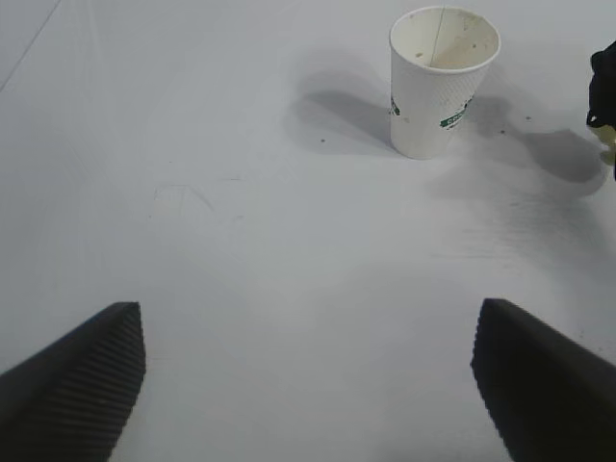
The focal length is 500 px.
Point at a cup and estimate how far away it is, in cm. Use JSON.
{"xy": [446, 47], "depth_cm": 47.2}
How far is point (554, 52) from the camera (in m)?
0.591
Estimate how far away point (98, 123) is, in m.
0.522
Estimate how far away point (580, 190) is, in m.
0.474
